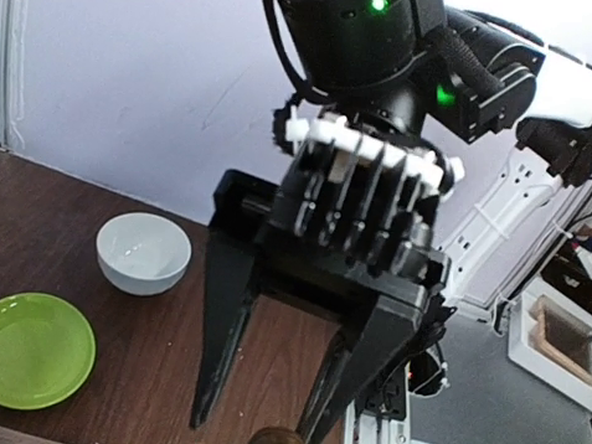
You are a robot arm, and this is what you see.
Prompt: How far is it from the spot at (504, 200) over to the spot at (220, 423)? (in inches) Roughly is fine. Answer in a sentence.
Response: Measured point to point, the spot at (504, 200) and the spot at (220, 423) are 15 inches apart.

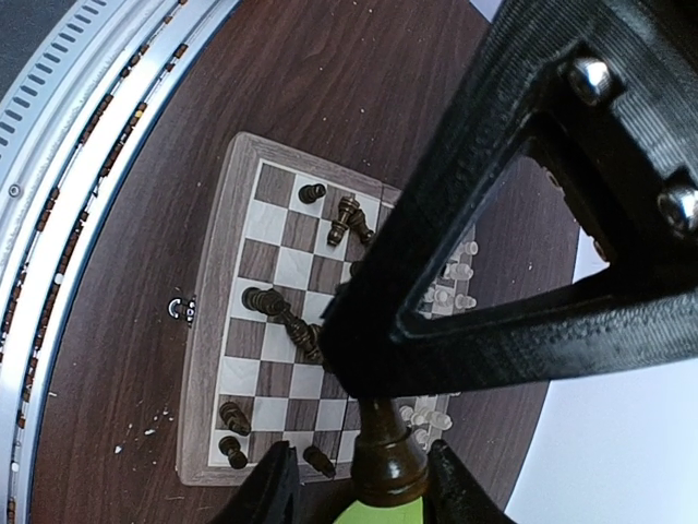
Prompt: How far is it from the spot at (338, 466) over to the spot at (225, 64)? (in inches) Roughly is fine. Answer in a sentence.
Response: Measured point to point, the spot at (338, 466) and the spot at (225, 64) are 15 inches apart.

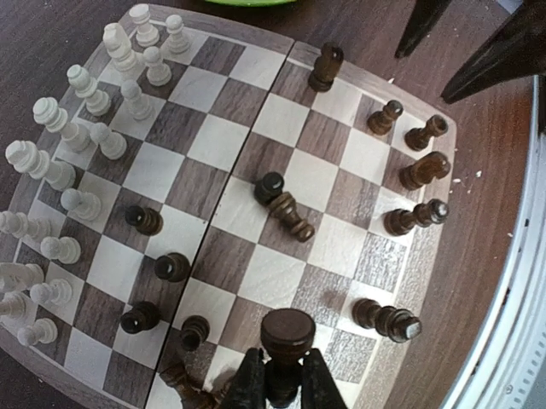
Prompt: How far is it from the spot at (352, 379) over to the spot at (148, 300)? (in inches) Roughly is fine. Answer in a sentence.
Response: Measured point to point, the spot at (352, 379) and the spot at (148, 300) are 5 inches apart.

